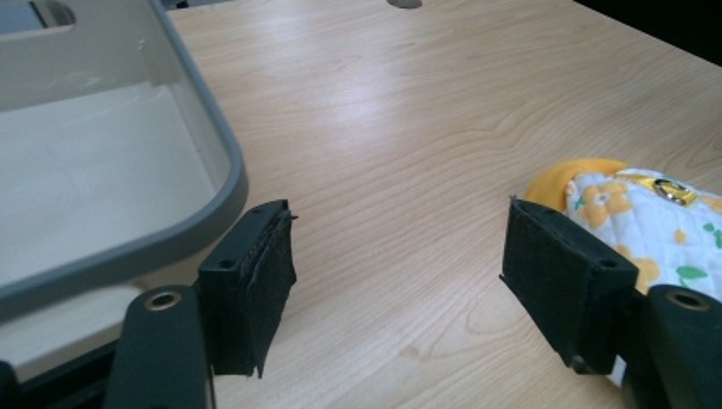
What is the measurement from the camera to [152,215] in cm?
23.5

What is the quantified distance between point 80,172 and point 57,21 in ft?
0.426

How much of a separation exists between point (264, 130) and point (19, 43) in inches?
7.28

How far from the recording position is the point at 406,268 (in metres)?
0.225

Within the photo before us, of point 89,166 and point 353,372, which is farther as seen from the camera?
point 89,166

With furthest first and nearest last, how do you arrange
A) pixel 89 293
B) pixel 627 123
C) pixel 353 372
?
pixel 627 123 → pixel 353 372 → pixel 89 293

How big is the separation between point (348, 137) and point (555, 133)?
18.6 cm

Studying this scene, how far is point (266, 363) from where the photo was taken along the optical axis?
183 millimetres

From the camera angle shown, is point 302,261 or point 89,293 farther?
point 302,261

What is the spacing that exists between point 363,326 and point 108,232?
167 mm

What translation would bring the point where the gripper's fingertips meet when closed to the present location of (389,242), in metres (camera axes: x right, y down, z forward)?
(0.008, 0.018, 0.124)

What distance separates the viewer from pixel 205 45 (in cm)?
38.1

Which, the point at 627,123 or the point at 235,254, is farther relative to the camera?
the point at 627,123

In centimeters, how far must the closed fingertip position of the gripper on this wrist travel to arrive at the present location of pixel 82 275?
9.8

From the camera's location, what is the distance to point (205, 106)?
0.173 meters

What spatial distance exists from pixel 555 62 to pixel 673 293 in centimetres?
42.7

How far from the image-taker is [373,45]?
1.340ft

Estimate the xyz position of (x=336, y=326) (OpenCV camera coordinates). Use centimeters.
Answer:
(-1.2, 6.6, 19.8)

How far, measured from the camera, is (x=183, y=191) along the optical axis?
0.250 m

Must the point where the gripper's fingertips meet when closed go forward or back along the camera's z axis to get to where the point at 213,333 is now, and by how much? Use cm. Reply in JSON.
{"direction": "back", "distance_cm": 4.2}

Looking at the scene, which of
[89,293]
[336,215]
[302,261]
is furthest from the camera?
[336,215]

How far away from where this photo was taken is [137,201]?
24.2 centimetres

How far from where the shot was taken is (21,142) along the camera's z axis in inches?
10.59

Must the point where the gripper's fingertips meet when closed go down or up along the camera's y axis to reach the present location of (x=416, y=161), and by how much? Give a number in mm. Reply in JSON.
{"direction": "up", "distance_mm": 40}

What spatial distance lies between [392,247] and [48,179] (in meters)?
0.237

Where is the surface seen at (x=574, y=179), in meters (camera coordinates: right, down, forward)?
(0.131, -0.015, 0.224)

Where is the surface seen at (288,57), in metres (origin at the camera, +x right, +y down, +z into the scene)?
(-0.073, -0.151, 0.378)
